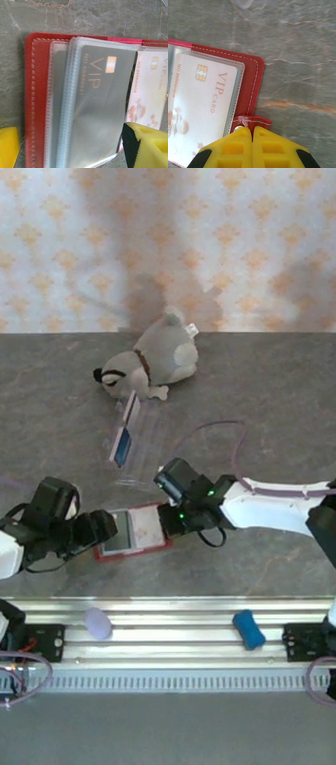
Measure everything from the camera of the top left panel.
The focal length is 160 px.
1. What lateral and vertical jog brings the TCP onto the line toward the grey card at x=103, y=92?
A: 0.8 in to the left; 0.6 in up
B: 0.8 in to the right; 0.6 in up
B
2. L/R offset to the red card holder at x=36, y=97 from the tips?
0.7 in to the left
3. up/down in my cam frame to face the red card holder at x=36, y=97
A: down
B: up
B
4. From where this photo was taken, how far away is the red card holder at x=36, y=97?
A: 3.4 in
B: 2.1 in
A
5. How much further along its pointing direction must the tool tip go to reach the level of the grey card at x=103, y=92?
0.7 in
